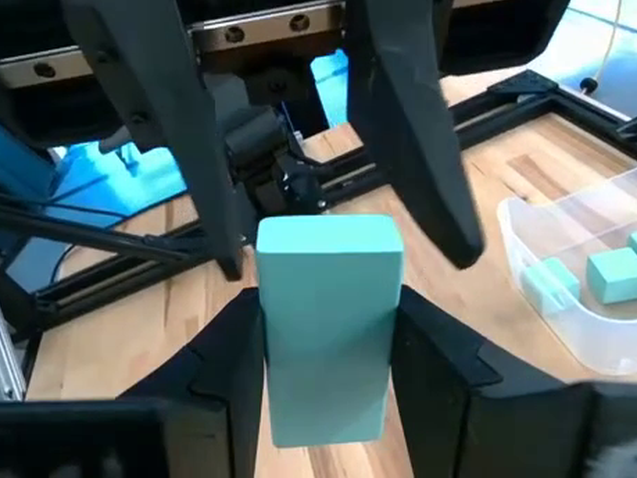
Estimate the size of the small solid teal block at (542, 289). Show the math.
True size ≈ 3.8 cm
Edges: (528, 300), (569, 271)
Size in the image = sqrt((569 - 528)^2 + (300 - 271)^2) = 50 px
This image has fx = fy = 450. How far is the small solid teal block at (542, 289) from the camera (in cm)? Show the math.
Depth = focal length * true size / size in the image = 450 * 3.8 / 50 = 34.2 cm
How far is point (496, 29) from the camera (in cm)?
14.2
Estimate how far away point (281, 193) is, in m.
0.550
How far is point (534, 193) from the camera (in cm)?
47.2
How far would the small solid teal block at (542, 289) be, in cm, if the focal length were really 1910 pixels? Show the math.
Depth = focal length * true size / size in the image = 1910 * 3.8 / 50 = 145.2 cm
